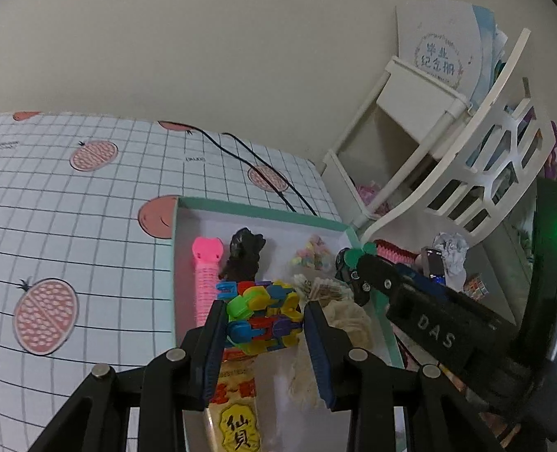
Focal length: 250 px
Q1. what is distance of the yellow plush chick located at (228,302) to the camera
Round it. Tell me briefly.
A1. I can't see the yellow plush chick here.

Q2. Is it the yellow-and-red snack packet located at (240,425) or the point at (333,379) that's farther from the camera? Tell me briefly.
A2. The yellow-and-red snack packet located at (240,425) is further.

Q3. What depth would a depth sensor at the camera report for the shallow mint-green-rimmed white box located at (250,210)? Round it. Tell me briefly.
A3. 0.26 meters.

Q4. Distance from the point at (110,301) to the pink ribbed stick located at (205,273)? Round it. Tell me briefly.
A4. It's about 0.08 meters.

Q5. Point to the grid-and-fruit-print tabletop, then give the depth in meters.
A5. (58,216), 0.17 meters

